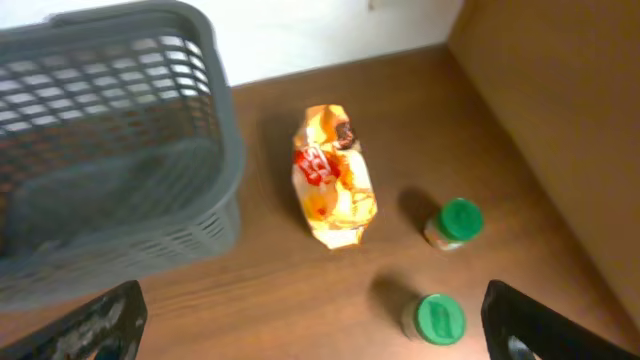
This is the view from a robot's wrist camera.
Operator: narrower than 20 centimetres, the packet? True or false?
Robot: True
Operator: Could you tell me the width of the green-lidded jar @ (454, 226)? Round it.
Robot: About 6 centimetres
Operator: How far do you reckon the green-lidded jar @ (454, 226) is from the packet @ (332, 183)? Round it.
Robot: About 21 centimetres
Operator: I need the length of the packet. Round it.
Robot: About 23 centimetres
